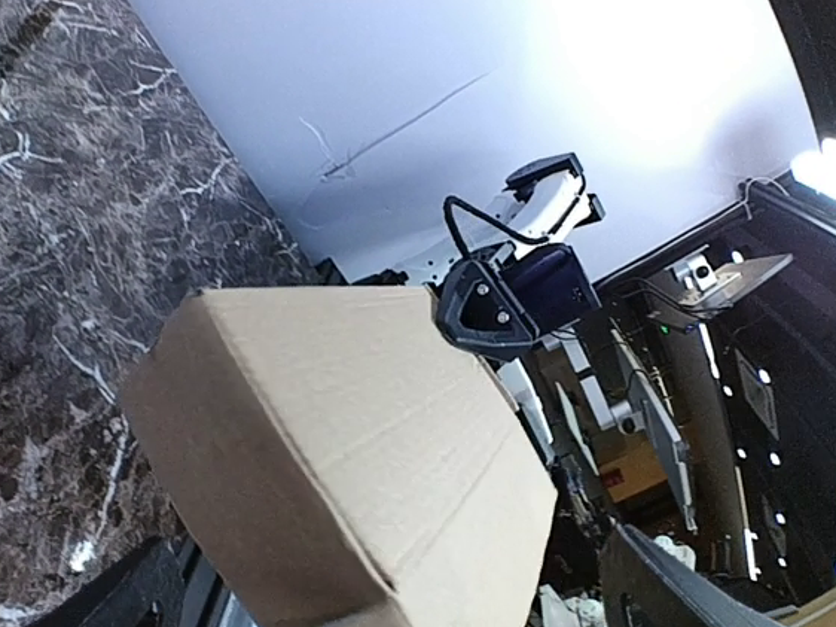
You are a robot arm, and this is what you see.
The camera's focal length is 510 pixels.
<question>Is the fingertip distance to the box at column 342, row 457 shorter than 0.081 meters?
A) No
B) Yes</question>
<answer>B) Yes</answer>
